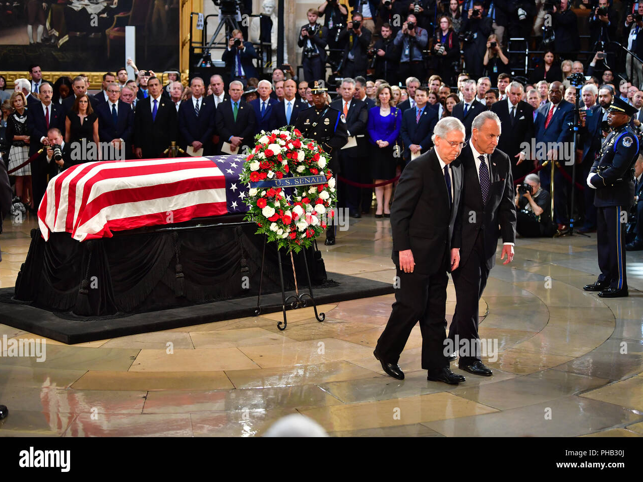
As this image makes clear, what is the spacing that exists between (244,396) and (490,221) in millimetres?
1982

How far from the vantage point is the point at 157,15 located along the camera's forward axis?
16892 millimetres

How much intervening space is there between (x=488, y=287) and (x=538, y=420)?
370 cm

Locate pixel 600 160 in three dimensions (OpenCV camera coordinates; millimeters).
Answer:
(2691, -775, 7519)

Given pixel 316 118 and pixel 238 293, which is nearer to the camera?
pixel 238 293

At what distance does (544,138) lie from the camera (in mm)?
11319

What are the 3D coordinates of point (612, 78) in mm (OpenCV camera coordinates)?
(4790, -2673, 12827)

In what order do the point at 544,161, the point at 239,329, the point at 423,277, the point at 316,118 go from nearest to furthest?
the point at 423,277 → the point at 239,329 → the point at 316,118 → the point at 544,161

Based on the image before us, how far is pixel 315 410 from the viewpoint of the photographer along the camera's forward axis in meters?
4.47

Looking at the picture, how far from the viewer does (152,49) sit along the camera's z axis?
663 inches

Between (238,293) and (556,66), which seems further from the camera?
(556,66)

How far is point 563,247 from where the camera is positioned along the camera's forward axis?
10296 millimetres

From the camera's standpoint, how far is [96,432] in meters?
4.06

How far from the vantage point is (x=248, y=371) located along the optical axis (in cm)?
525

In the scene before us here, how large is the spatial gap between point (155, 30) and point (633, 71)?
979cm

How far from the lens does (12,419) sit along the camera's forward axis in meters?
4.30

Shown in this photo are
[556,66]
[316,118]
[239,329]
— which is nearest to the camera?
[239,329]

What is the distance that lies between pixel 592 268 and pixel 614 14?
9079mm

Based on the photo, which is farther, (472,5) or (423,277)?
(472,5)

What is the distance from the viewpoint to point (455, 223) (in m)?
5.05

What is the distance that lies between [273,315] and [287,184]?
1.22 meters

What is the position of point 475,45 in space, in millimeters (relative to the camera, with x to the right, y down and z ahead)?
(2930, -3722, 14866)

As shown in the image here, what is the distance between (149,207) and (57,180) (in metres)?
0.85
